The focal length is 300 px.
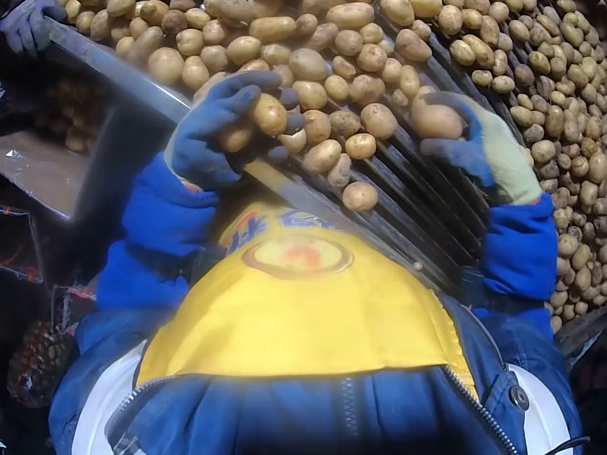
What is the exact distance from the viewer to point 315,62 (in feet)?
1.07

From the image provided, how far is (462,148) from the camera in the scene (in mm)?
289

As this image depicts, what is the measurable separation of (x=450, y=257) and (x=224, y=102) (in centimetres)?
46.0

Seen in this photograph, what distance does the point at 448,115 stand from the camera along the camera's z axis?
29.9 centimetres

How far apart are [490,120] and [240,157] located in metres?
0.28

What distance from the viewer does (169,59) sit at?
0.30 metres

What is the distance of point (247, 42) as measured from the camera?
303 mm

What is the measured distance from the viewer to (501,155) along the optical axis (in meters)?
0.26

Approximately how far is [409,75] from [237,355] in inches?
15.45

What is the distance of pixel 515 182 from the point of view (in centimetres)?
26.1

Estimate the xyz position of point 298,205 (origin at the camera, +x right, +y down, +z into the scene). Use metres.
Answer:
(-0.007, -0.032, 0.440)

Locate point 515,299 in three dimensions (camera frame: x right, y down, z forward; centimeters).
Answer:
(26.1, 8.5, 29.3)

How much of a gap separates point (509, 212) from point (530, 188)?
0.130 feet

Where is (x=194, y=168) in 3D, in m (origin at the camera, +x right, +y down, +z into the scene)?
(-0.106, -0.058, 0.272)

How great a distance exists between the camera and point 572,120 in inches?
14.57

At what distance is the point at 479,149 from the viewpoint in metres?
0.28

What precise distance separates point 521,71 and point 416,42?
22.7 centimetres
